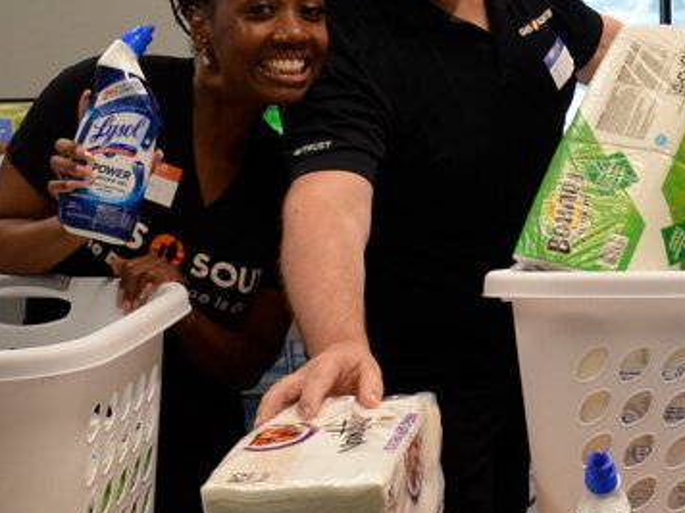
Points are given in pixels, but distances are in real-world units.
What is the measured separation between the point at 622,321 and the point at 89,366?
0.49 meters

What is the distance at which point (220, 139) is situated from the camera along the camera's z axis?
2.03m

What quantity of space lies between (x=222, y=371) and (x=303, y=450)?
631 millimetres

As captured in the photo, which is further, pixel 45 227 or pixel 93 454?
pixel 45 227

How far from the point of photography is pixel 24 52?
24.7 feet

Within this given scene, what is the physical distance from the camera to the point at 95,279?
1964mm

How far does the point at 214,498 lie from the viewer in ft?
4.36

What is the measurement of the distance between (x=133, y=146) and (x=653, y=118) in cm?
54

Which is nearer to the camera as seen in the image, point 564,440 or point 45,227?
point 564,440

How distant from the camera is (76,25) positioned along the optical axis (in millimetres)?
7475

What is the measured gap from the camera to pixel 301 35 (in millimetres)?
1907

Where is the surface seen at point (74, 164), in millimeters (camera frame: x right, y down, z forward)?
(-280, -97, 1789)

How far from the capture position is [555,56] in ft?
6.99

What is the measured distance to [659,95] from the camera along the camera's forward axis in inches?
65.3

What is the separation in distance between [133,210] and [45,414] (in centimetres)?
31

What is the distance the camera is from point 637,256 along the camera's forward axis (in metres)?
1.61

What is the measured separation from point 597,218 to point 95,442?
0.53 m

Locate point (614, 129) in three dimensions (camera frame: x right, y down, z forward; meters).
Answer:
(0.27, -0.13, 1.65)

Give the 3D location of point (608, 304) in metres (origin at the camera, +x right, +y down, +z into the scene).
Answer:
(0.25, 0.04, 1.54)

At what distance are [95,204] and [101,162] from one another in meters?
0.04

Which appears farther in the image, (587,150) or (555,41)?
(555,41)
